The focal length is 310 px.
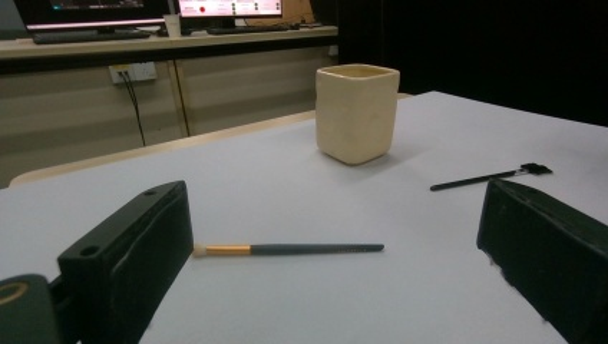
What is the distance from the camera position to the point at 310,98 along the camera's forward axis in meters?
1.868

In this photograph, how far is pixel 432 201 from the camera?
324mm

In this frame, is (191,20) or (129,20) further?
(191,20)

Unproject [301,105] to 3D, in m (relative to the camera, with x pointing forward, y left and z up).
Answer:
(1.849, 0.017, 0.397)

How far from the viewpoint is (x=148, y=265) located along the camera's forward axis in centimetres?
6.9

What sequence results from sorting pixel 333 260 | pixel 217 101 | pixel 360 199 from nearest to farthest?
pixel 333 260 → pixel 360 199 → pixel 217 101

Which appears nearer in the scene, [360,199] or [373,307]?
[373,307]

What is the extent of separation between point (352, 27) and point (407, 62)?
291 mm

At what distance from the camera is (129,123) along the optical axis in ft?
4.371

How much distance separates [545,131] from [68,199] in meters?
0.669

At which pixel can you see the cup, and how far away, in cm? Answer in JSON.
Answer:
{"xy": [357, 113], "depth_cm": 35.8}

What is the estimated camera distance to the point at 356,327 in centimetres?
19.6

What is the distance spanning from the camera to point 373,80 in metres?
0.349

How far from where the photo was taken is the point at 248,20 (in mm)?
1790

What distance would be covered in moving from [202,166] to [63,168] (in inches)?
8.88

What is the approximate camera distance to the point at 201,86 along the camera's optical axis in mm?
1469

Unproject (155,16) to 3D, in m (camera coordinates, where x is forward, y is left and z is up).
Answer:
(1.491, 0.720, 0.752)

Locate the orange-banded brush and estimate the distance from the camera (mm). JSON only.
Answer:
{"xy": [287, 251], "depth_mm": 256}

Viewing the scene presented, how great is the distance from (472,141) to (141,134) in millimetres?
1341
